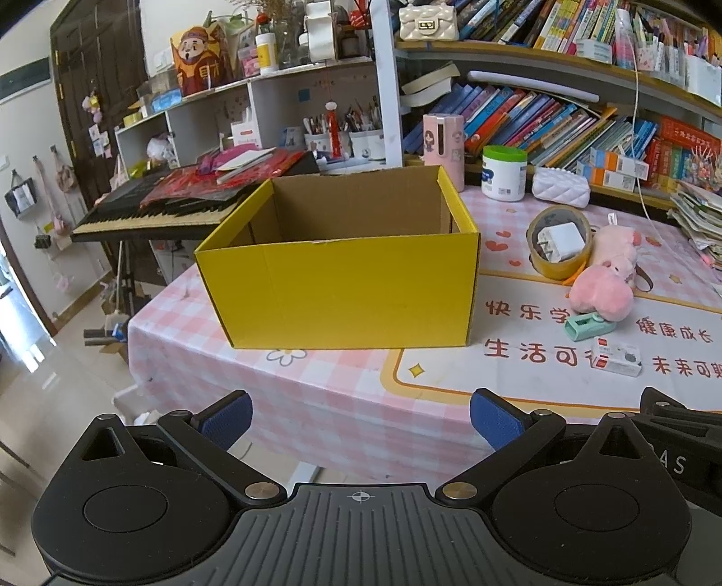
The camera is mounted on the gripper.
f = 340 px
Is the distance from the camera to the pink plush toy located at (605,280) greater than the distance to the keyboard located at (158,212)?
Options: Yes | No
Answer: No
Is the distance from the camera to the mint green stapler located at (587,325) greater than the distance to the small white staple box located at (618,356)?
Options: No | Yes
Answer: Yes
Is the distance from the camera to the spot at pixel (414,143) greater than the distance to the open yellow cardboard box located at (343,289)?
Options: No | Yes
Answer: Yes
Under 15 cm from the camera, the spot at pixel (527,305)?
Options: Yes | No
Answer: No
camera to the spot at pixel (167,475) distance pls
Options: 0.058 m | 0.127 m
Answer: 0.058 m
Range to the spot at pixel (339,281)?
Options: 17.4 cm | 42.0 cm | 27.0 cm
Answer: 27.0 cm
